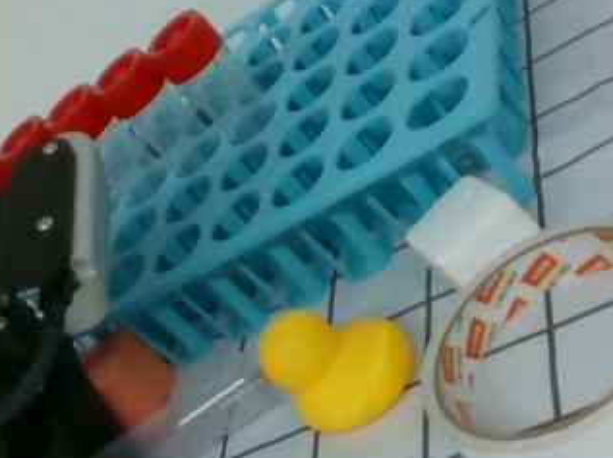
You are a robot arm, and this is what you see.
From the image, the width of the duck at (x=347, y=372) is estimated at 47 mm.
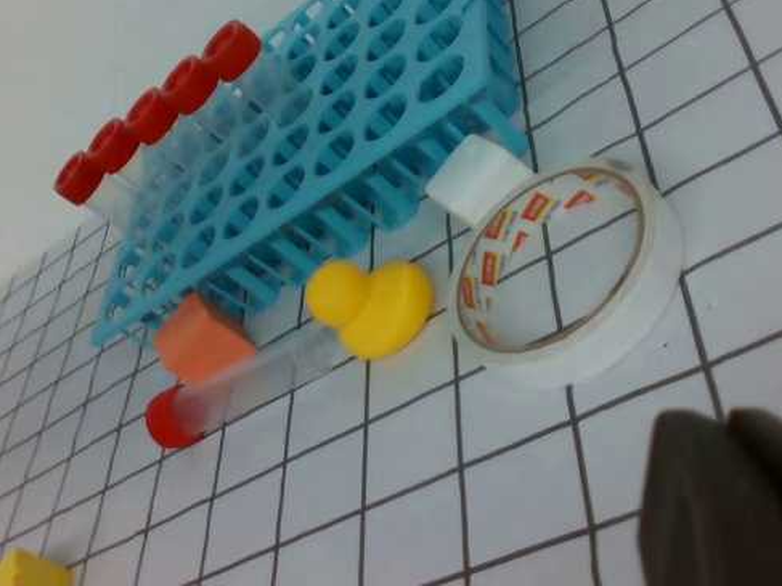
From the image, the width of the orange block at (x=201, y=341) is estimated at 36 mm.
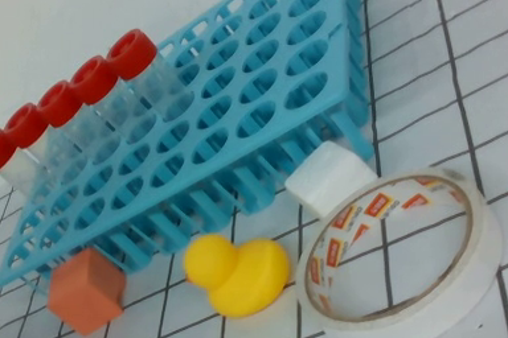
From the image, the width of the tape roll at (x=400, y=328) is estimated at 84 mm.
